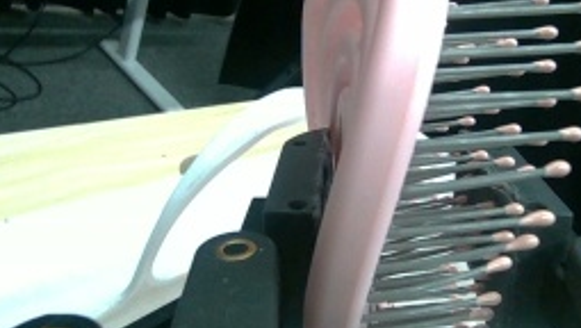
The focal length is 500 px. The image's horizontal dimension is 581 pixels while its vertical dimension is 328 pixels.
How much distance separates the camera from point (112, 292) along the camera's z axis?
261mm

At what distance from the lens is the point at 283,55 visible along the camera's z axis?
5.060 feet

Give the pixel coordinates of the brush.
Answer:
(363, 96)

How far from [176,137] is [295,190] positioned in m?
0.342

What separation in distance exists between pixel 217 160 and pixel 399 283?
62 millimetres

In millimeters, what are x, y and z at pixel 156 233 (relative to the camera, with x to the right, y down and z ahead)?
(-34, 18, 133)

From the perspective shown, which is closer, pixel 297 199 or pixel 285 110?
pixel 297 199

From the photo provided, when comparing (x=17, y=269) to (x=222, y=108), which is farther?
(x=222, y=108)

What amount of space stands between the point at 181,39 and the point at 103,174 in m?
1.811

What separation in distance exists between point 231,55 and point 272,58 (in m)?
0.129

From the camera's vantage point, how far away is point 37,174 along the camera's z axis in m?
0.338

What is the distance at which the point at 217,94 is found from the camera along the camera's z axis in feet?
5.962

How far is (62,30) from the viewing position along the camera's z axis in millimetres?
1817

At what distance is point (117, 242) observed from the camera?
287mm

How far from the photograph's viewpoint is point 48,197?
1.064 ft

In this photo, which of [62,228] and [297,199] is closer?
[297,199]

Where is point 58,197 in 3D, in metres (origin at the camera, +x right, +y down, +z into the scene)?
(-0.142, 0.020, 0.326)

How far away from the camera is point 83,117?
1476 millimetres
